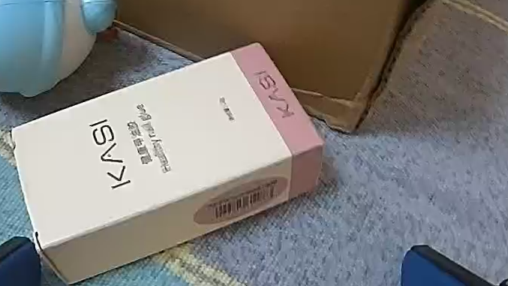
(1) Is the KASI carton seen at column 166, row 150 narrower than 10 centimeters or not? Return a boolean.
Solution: true
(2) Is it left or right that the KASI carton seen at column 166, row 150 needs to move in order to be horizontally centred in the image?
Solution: right
